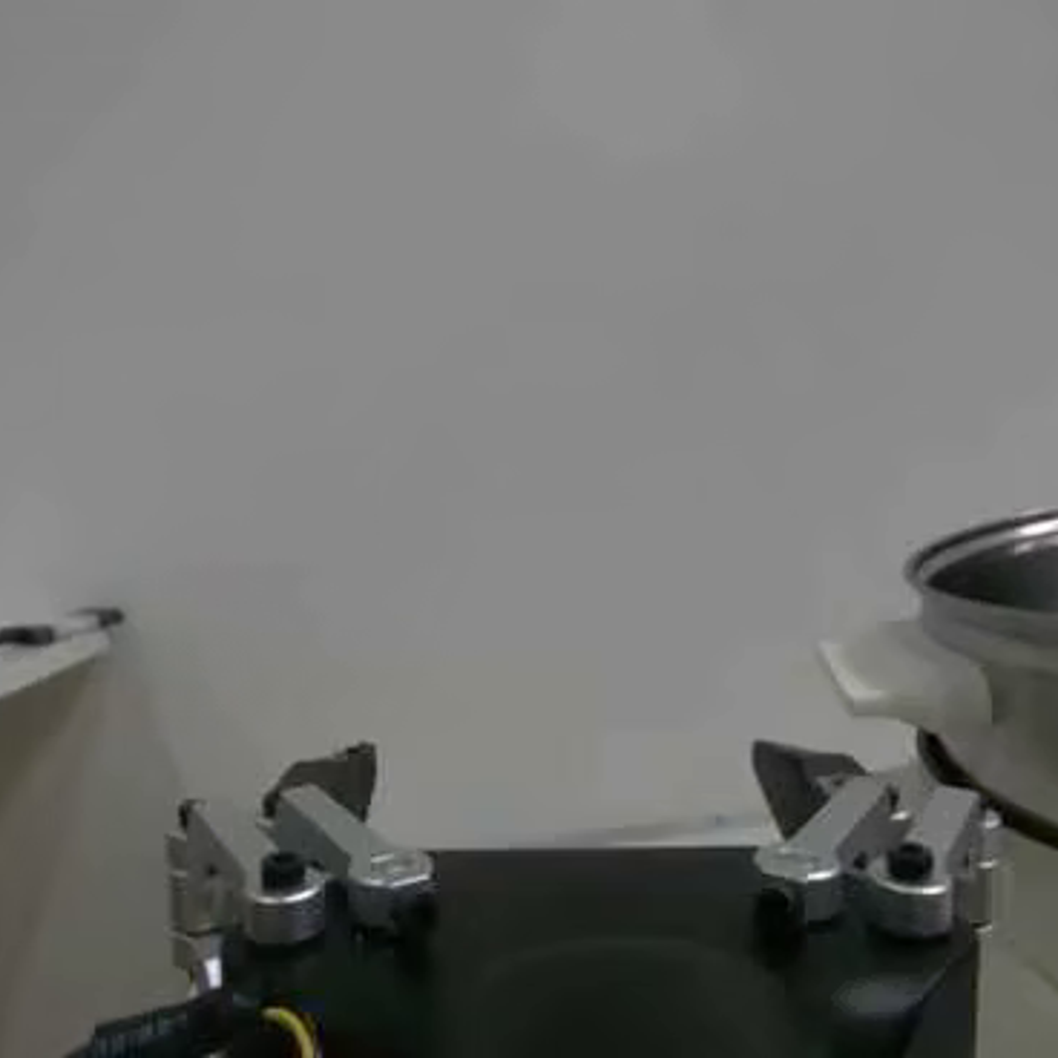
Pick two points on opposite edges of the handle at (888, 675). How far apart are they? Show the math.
True span ~ 5.1 cm
Edges: (829, 675), (981, 675)
Span in pixels = 981 - 829 = 152 px
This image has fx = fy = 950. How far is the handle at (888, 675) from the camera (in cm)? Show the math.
Depth = focal length * true span / span in pixels = 950 * 5.1 / 152 = 31.9 cm
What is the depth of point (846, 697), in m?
0.326
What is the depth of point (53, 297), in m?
0.681
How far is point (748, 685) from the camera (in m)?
0.673
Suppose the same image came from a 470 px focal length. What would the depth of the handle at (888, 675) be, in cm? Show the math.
Depth = focal length * true span / span in pixels = 470 * 5.1 / 152 = 15.8 cm
